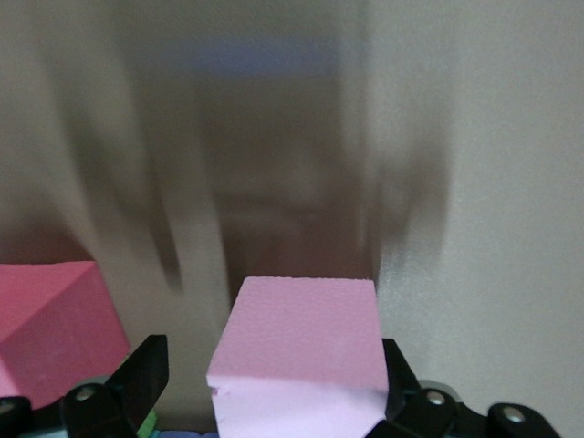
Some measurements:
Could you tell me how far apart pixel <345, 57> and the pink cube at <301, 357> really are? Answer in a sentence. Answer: In the real scene, pixel <345, 57> and the pink cube at <301, 357> are separated by 10.7 cm, point to point.
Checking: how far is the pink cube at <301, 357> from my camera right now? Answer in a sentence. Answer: The estimated depth of the pink cube at <301, 357> from the camera is 12.4 cm.
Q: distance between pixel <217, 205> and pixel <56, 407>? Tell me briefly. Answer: Straight-line distance, pixel <217, 205> to pixel <56, 407>: 8.8 cm.
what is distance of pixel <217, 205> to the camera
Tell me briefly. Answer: The distance between the lens and pixel <217, 205> is 15.5 cm.
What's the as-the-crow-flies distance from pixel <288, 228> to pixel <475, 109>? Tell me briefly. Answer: As the crow flies, pixel <288, 228> to pixel <475, 109> is 8.6 cm.
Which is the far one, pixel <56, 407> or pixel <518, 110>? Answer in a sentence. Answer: Out of pixel <56, 407> and pixel <518, 110>, the one further from the camera is pixel <518, 110>.
